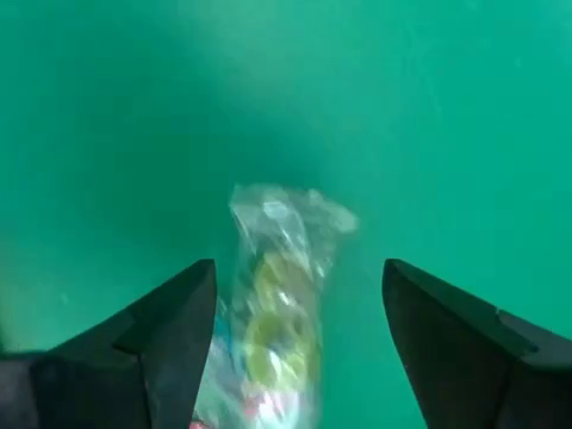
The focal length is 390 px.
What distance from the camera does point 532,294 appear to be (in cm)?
17.0

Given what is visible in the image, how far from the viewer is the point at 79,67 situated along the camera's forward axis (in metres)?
0.086

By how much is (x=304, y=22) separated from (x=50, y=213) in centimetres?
8.1

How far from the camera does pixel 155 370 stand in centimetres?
6.1

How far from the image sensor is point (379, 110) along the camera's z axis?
114 mm

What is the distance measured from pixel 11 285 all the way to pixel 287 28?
0.099 m

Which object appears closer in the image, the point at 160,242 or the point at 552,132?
the point at 160,242

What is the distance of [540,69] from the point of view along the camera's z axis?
0.128m

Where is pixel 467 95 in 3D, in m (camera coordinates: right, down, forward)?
(0.056, -0.037, 0.122)

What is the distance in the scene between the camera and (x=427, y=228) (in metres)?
0.137

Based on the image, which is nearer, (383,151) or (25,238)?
(25,238)

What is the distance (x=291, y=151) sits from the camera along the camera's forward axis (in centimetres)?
11.1

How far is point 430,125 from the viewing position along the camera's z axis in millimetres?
122

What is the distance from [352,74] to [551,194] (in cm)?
9.8

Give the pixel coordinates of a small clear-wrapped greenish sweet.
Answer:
[284,292]

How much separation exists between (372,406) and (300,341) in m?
0.058

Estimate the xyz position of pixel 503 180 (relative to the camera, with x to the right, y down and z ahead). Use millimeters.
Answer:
(77, -12, 140)
